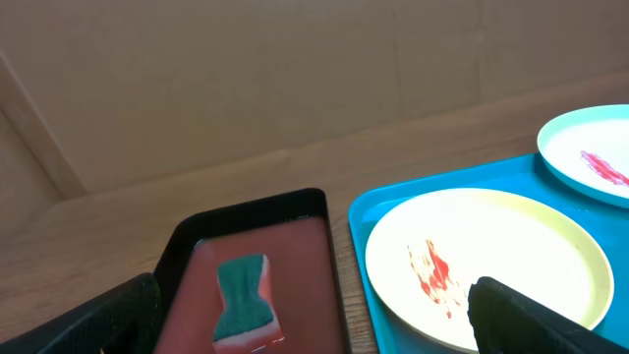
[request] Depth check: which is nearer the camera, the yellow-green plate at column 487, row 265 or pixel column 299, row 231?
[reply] Going with the yellow-green plate at column 487, row 265.
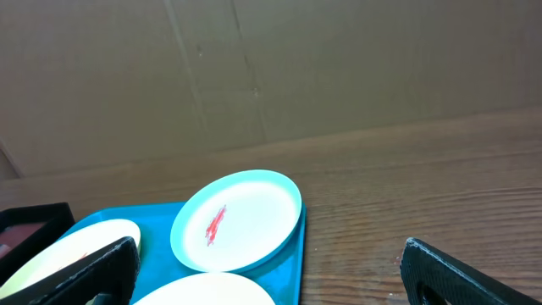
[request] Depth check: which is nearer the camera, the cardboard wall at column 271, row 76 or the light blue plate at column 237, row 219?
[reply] Going with the light blue plate.
